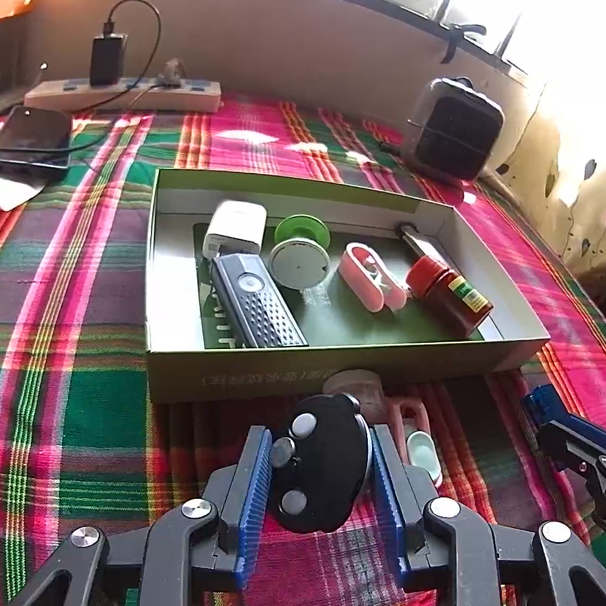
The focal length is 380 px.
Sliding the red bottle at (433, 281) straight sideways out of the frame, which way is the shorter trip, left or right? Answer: right
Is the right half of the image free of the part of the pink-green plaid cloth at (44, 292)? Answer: yes
